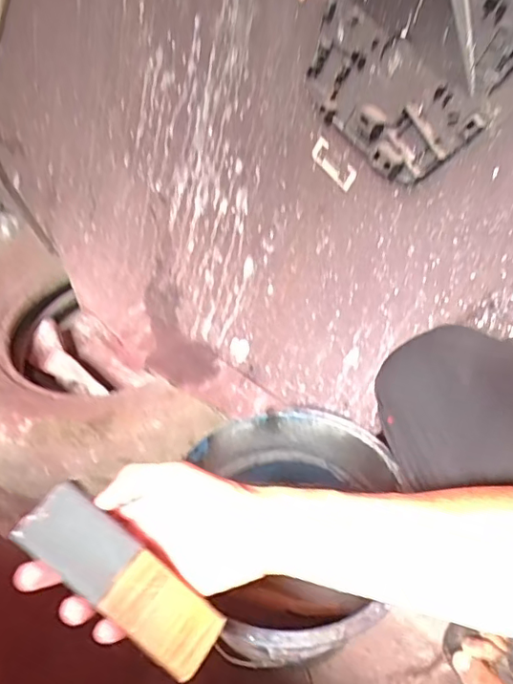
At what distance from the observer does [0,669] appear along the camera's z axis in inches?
27.79

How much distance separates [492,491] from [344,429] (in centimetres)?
29.0

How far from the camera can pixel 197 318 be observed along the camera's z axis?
2.713 feet

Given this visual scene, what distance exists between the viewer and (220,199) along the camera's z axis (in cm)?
73.3

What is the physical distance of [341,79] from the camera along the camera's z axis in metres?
0.555

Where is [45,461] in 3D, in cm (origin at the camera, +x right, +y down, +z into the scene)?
(-28.0, 15.9, 74.8)

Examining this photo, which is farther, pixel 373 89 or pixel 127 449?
pixel 127 449

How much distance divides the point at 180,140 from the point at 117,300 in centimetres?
30.3

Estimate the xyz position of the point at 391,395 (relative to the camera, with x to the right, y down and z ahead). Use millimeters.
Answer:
(112, 44, 468)

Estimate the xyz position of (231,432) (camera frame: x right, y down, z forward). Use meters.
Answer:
(-0.030, 0.107, 0.669)

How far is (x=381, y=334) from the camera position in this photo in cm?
61.4

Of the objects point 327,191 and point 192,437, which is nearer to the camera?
point 327,191

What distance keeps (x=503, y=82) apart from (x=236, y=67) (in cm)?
31.0

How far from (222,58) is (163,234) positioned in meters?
0.267

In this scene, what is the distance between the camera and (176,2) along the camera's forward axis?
0.667 metres

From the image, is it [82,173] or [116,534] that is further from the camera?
[82,173]

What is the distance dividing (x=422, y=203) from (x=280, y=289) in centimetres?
22.3

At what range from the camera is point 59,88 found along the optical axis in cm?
85.0

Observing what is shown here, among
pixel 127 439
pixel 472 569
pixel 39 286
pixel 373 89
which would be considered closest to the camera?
pixel 472 569

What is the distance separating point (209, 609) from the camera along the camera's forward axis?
0.408 m

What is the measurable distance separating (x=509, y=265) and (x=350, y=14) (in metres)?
0.276

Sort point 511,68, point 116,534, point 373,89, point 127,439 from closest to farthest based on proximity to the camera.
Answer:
point 116,534 < point 511,68 < point 373,89 < point 127,439

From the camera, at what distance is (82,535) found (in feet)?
1.308
